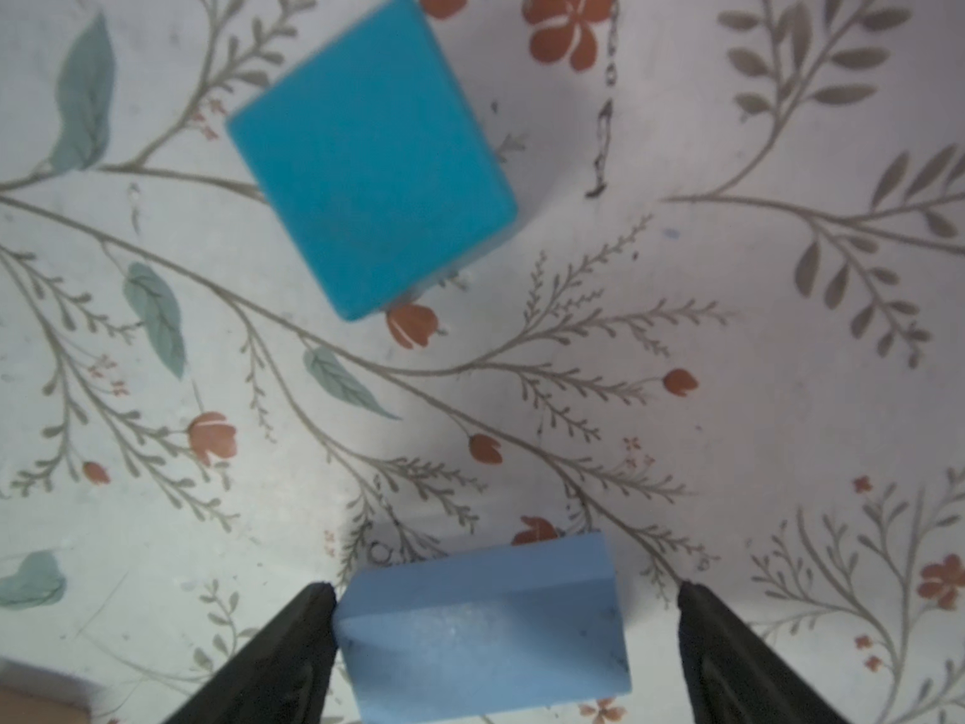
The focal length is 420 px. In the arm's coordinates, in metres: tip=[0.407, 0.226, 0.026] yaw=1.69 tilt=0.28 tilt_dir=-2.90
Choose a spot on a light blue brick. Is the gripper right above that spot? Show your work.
Light blue brick: at (482, 648)
Going straight down, the gripper lands at: (503, 609)
Error right in the picture ≈ -0.004 m
Error up in the picture ≈ -0.003 m
Picture right, in the arm's axes = (cos(yaw), sin(yaw)) = (cos(1.69), sin(1.69)) = (-0.119, 0.993)
Picture up, in the arm's axes = (-sin(yaw), cos(yaw)) = (-0.993, -0.119)
Move = error right · picture right + error up · picture up = -0.004 · (-0.119, 0.993) + (-0.003) · (-0.993, -0.119) = (0.003, -0.004) m
Target = tip + move = (0.407, 0.226) + (0.003, -0.004) = (0.410, 0.222) m
Length of the move = √(0.003² + (-0.004)²) = 0.005 m
Lined up (within 0.02 m)? 0.005 < 0.02, so yes
